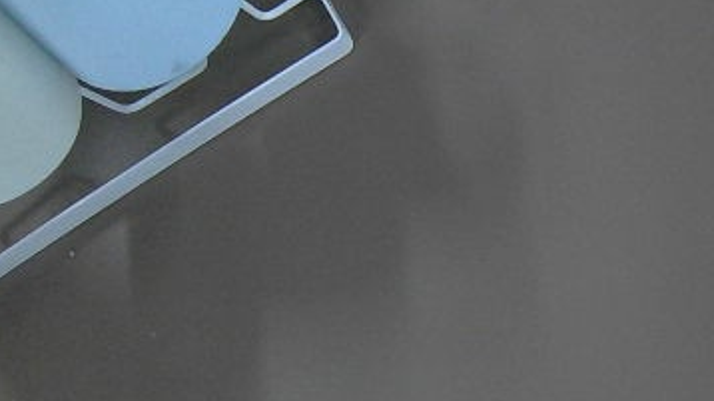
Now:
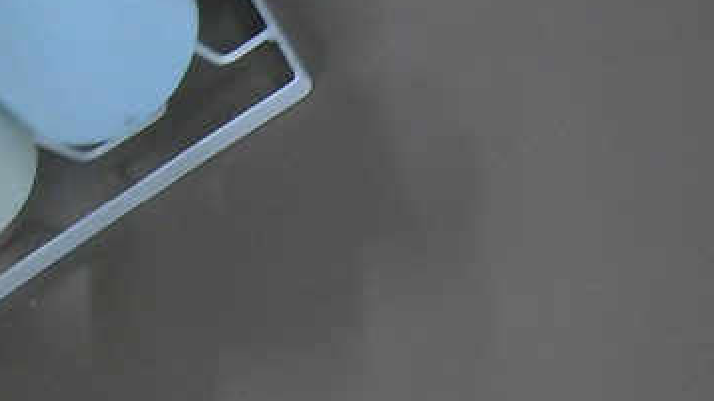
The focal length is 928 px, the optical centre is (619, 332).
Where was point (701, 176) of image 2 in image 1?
out of view
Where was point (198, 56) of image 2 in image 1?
[243, 11]
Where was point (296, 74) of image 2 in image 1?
[339, 31]
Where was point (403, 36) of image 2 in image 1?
out of view
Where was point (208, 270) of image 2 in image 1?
[250, 225]
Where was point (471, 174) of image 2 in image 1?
[518, 131]
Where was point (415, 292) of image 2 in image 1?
[460, 250]
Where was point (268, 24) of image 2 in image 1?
out of view
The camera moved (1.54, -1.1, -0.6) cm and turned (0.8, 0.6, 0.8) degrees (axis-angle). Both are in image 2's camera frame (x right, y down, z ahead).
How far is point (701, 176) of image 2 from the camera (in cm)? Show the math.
In image 1: out of view, so can't triangulate
Estimated depth: about 40.0 cm
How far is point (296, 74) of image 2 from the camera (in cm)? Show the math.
In image 1: (339, 31)
Lens distortion: small
Corrected for the turn = (339, 31) rotated by (-0.8, -0.6, -0.8) degrees = (326, 48)
Parallax in x = 326 - 296 = 30 px
Pixels from centre = 326 - 619 = -293 px
Depth = (focal length * move right - pixels from centre * move ahead) / parallax = (928 * 1.54 - (-293) * (-0.6)) / 30 = (1429.12 - 175.8) / 30 = 1253.32 / 30 = 41.8 cm
